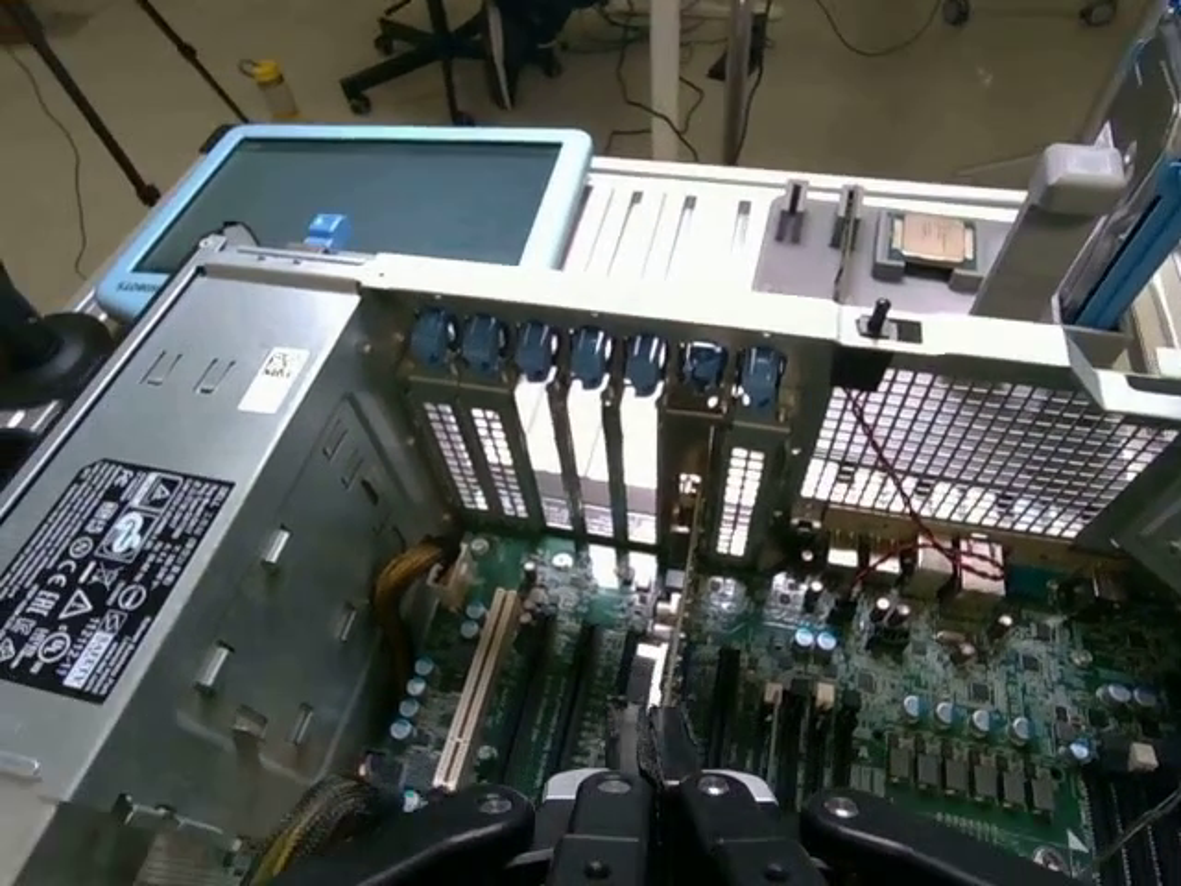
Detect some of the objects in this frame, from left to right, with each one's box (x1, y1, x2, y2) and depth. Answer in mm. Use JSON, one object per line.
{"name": "tablet with blue frame", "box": [96, 126, 592, 321], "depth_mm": 497}
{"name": "yellow bottle", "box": [240, 59, 299, 122], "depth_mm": 2111}
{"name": "small blue plastic clip", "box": [304, 212, 351, 251], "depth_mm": 276}
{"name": "black office chair", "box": [340, 0, 576, 126], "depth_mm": 2003}
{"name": "green motherboard", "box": [386, 535, 1181, 873], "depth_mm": 294}
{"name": "small blue plastic clip", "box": [410, 308, 456, 367], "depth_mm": 270}
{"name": "small blue plastic clip", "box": [459, 316, 506, 378], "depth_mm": 265}
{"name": "small blue plastic clip", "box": [515, 321, 557, 382], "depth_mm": 262}
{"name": "small blue plastic clip", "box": [570, 327, 611, 389], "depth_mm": 257}
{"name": "small blue plastic clip", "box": [626, 334, 666, 397], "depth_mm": 253}
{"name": "small blue plastic clip", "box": [681, 341, 727, 393], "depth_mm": 256}
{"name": "small blue plastic clip", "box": [740, 347, 784, 412], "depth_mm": 246}

